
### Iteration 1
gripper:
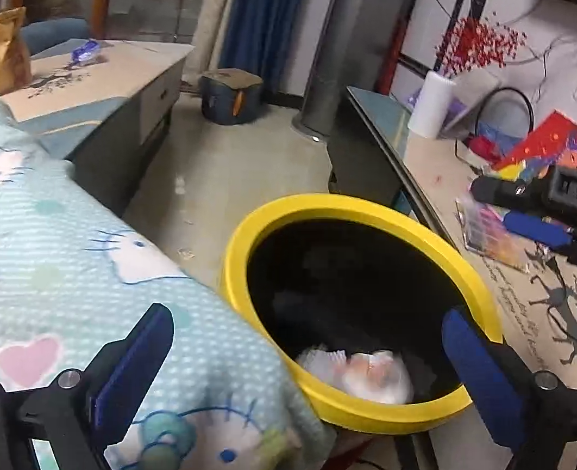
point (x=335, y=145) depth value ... 122 centimetres.
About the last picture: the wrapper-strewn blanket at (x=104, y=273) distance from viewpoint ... 17 centimetres.
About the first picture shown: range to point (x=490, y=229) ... 53 centimetres.

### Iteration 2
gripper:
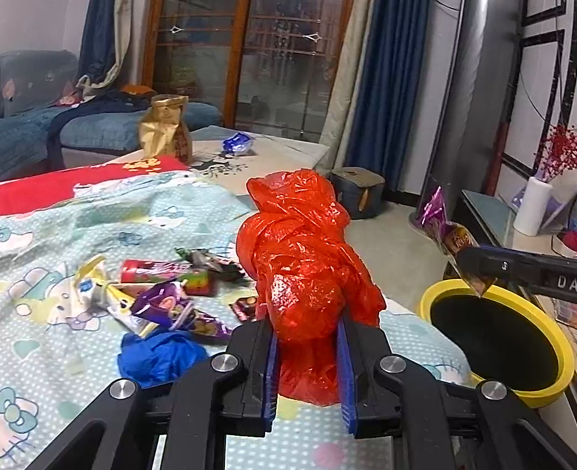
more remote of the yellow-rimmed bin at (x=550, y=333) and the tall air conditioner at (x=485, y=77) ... The tall air conditioner.
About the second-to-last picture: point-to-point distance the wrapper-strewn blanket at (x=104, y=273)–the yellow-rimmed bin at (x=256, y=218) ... 17 centimetres.
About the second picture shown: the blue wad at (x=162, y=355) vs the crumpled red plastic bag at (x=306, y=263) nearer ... The crumpled red plastic bag.

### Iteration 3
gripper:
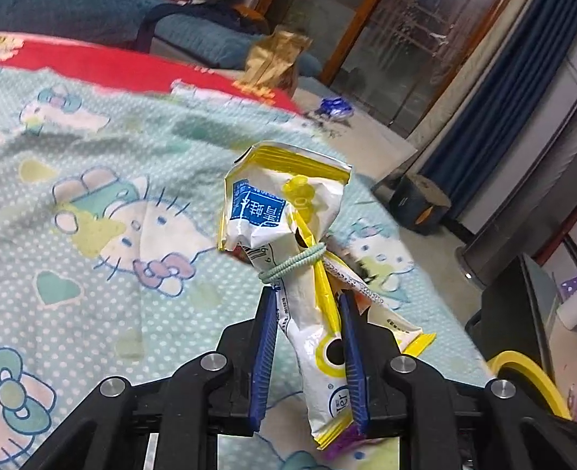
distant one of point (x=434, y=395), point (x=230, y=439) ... Point (x=230, y=439).
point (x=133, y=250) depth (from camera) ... 20 centimetres.
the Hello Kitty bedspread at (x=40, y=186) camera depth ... 19 centimetres.

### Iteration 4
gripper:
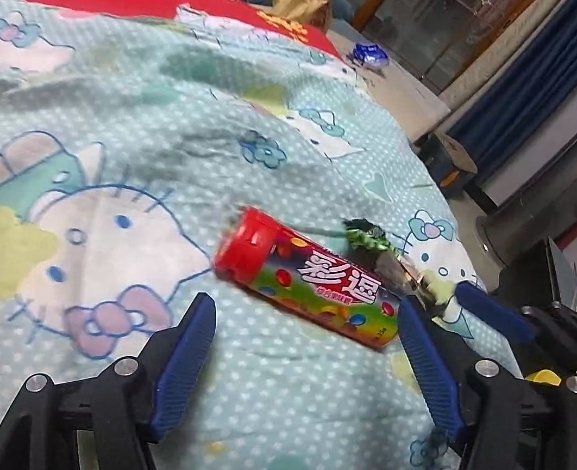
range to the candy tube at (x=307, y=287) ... 14 centimetres.
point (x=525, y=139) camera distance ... 152 centimetres.

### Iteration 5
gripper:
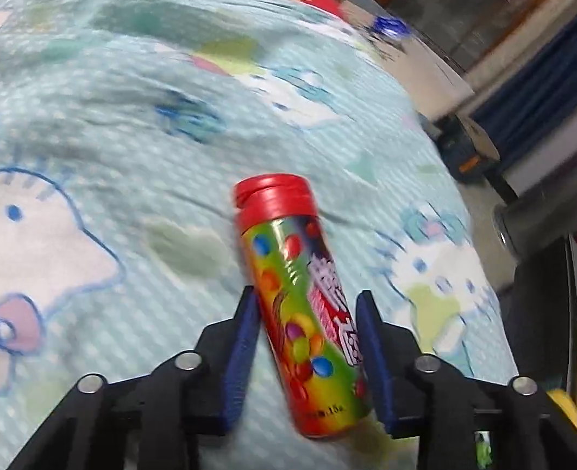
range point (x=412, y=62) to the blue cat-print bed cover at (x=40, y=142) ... 110 centimetres.
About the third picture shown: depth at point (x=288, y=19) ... 230 centimetres.
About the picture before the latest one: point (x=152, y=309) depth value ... 13 centimetres.
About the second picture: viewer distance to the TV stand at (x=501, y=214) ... 110 centimetres.
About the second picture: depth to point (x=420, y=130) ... 203 centimetres.
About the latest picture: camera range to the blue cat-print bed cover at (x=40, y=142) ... 9 centimetres.
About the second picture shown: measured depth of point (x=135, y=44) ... 224 centimetres.
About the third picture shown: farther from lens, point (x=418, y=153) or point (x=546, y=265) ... Point (x=418, y=153).
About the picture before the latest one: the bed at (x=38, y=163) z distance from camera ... 12 centimetres.
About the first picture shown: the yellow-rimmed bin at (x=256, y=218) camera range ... 32 centimetres.
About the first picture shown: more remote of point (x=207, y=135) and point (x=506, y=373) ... Point (x=207, y=135).
